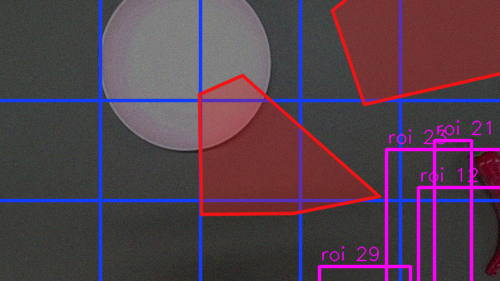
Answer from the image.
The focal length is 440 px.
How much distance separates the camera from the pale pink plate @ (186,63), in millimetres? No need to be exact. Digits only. 516
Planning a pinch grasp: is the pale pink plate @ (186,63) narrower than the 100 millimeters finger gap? No
